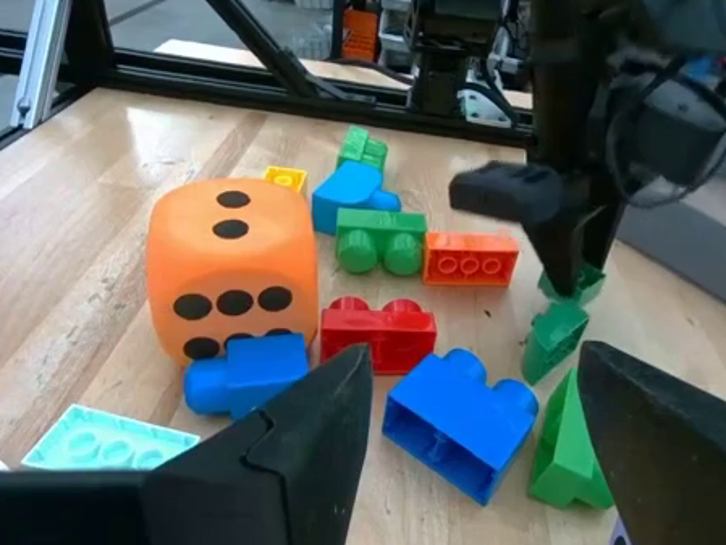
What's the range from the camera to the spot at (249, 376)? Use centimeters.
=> 26.0
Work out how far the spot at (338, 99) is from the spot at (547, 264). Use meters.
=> 0.335
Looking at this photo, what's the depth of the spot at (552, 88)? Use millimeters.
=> 271
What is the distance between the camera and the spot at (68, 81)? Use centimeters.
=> 56.9
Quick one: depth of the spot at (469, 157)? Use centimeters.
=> 53.5
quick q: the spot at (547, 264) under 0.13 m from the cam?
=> no
